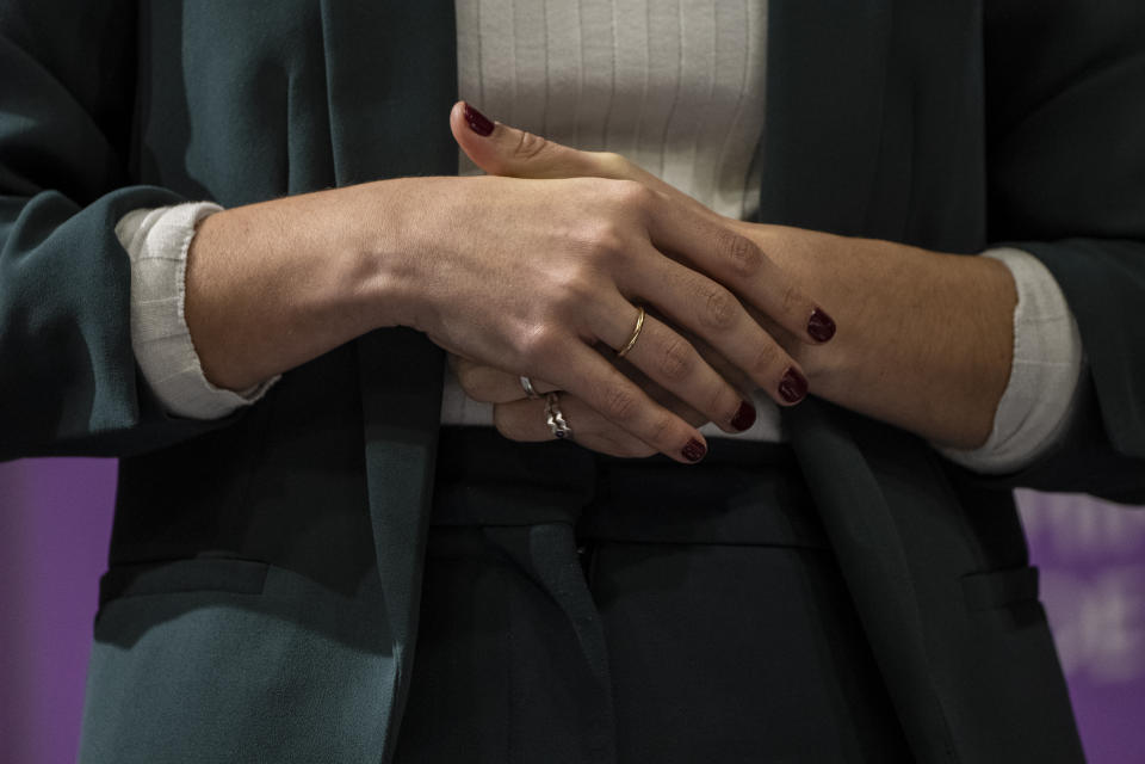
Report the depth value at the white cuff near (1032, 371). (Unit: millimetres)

From the lens, the white cuff near (1032, 371) is about 744 mm away.

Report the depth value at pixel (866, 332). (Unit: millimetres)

From the lens, pixel (866, 332) is about 717 mm away.

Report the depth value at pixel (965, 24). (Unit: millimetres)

From the lens, pixel (965, 24) is about 786 mm away.

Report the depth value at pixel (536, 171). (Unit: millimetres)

From the lens, pixel (536, 171) is about 694 mm away.

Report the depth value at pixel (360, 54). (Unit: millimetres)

From the lens, pixel (360, 54) is about 708 mm away.

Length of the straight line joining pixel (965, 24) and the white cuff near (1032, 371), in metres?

As the crow flies, pixel (965, 24) to the white cuff near (1032, 371) is 0.178 m.

